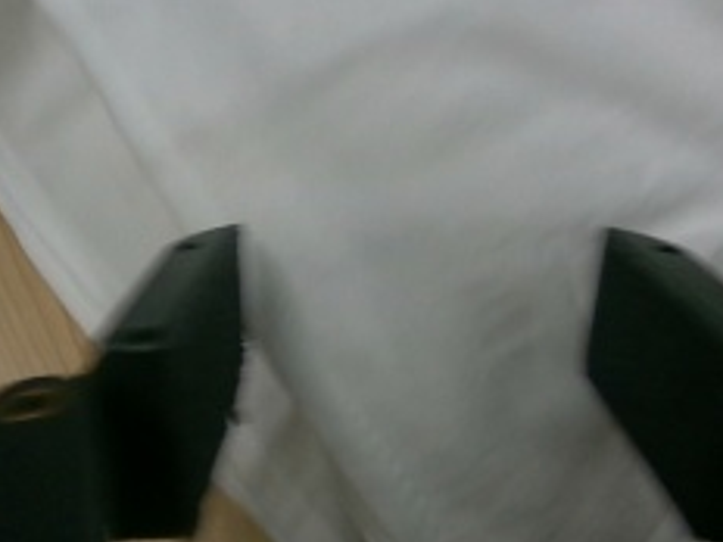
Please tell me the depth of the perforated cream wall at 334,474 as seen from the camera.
The camera can't see the perforated cream wall from here.
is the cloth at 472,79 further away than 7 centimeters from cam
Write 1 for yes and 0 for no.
1
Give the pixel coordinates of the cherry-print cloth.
I can't spot any cherry-print cloth.
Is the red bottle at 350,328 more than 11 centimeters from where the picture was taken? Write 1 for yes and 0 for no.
I can't find the red bottle in this picture.
